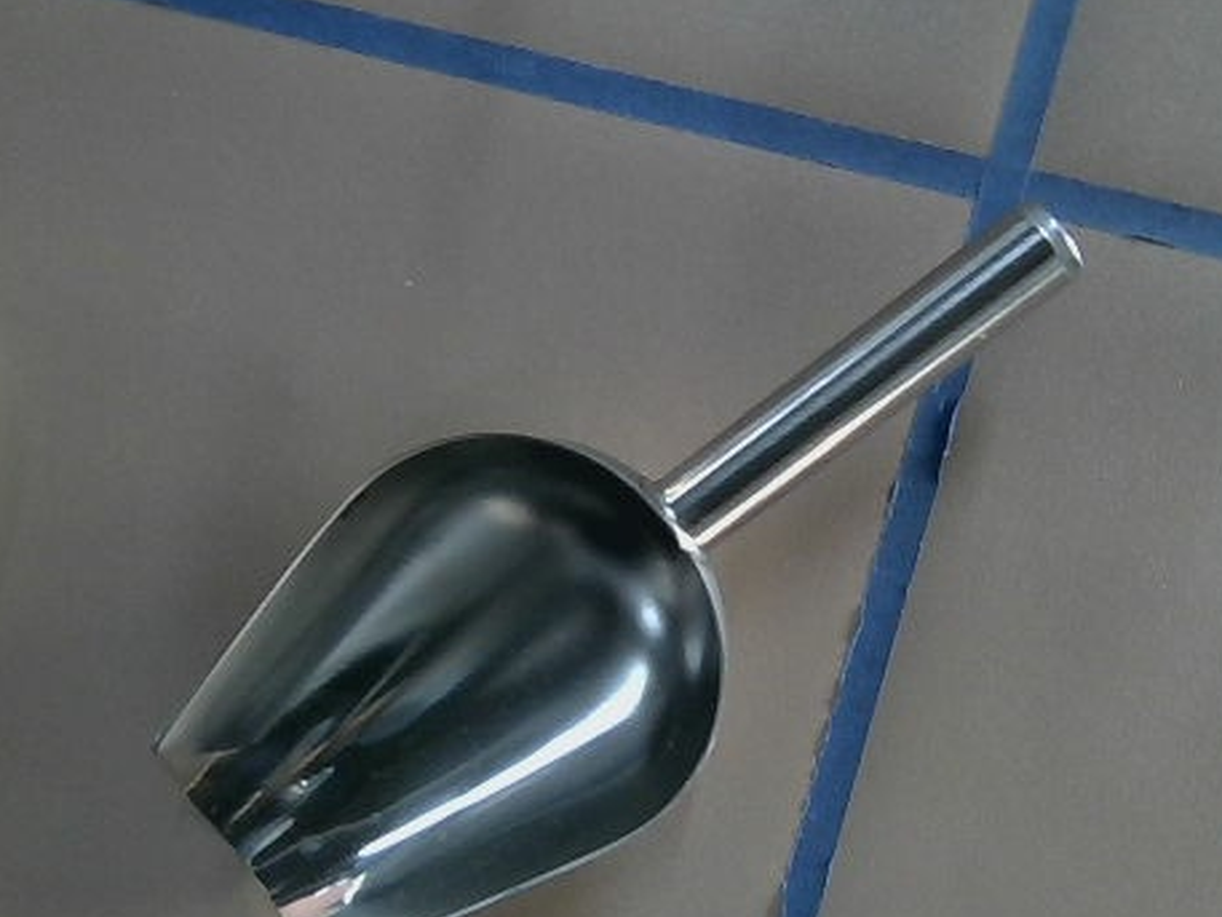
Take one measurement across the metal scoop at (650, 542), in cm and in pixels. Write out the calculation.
Physical size ≈ 24.0 cm
Edges: (244, 856), (1061, 225)
Apparent size = sqrt((1061 - 244)^2 + (856 - 225)^2) = 1032 px
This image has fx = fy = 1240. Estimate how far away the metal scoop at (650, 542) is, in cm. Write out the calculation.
Distance = focal length * physical size / apparent size = 1240 * 24.0 / 1032 = 28.8 cm
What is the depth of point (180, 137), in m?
0.31
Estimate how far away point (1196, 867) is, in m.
0.30
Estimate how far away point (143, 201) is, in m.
0.31
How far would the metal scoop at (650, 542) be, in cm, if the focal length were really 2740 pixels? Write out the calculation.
Distance = focal length * physical size / apparent size = 2740 * 24.0 / 1032 = 63.7 cm
